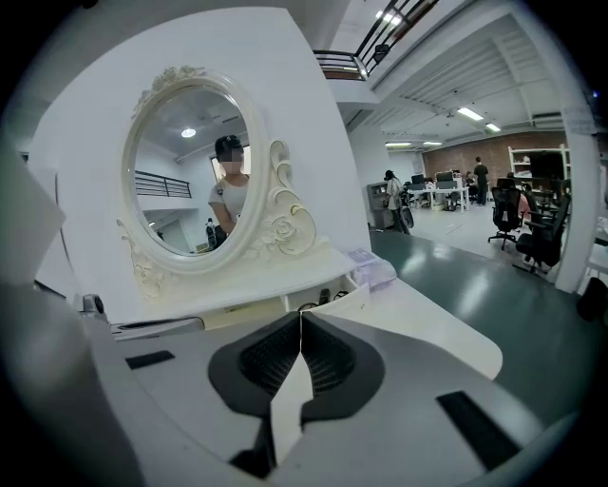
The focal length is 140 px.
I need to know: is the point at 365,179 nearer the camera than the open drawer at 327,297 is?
no
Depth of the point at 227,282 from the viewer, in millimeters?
384 mm
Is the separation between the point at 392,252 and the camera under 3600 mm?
yes
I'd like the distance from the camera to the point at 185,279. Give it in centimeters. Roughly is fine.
37 cm
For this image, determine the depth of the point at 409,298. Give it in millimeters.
257 mm
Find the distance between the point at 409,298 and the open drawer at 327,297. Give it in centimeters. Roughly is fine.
18 cm
